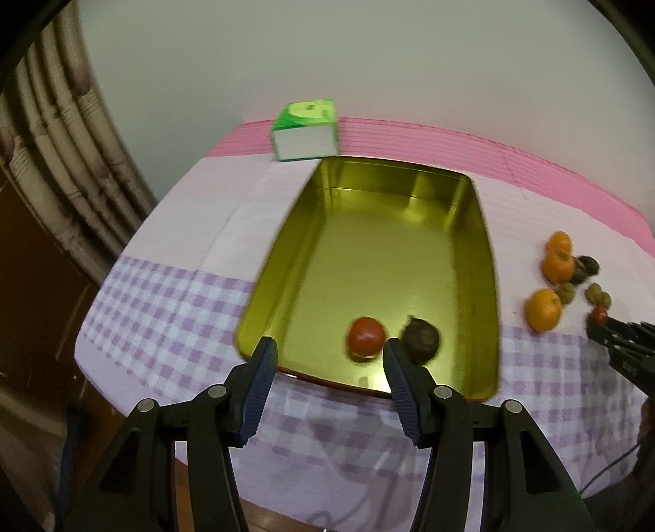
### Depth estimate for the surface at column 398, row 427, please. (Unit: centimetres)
15.6 centimetres.

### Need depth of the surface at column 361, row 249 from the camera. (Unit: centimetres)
It's roughly 25.0 centimetres from the lens.

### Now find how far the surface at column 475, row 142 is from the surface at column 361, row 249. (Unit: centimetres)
roughly 36.2 centimetres

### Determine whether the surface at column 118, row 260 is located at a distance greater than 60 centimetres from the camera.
no

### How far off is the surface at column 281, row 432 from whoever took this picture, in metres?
Somewhere near 0.161 metres.

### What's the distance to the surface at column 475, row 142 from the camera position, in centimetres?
I'd estimate 37.4 centimetres.

